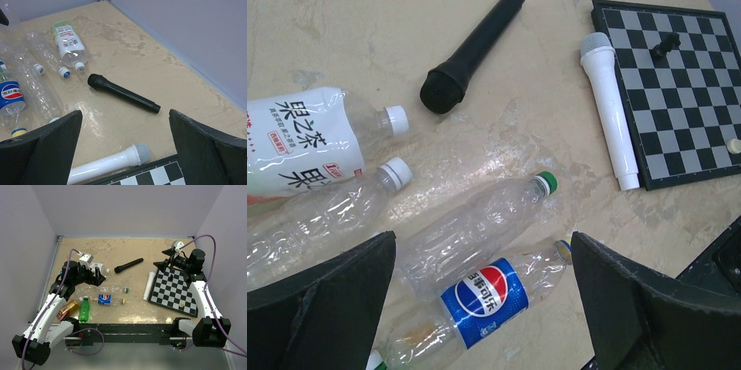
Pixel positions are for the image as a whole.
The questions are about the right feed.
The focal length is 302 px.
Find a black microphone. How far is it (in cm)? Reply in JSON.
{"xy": [471, 54], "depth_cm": 36.8}
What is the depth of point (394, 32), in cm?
37.9
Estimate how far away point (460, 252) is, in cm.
28.3
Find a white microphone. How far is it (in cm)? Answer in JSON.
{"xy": [610, 107], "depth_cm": 42.5}
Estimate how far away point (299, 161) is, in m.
0.248
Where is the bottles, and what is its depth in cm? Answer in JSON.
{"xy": [478, 223], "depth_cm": 29.5}
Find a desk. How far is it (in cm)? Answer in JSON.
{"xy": [509, 115], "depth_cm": 40.5}
